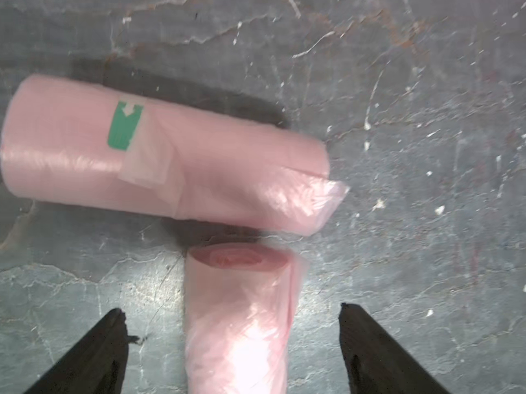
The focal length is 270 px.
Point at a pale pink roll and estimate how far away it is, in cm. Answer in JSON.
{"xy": [242, 279], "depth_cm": 12.2}
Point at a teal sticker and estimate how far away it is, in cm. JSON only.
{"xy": [126, 119], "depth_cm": 11.0}
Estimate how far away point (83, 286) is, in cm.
14.8
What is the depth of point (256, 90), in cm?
16.5
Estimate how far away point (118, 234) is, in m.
0.15
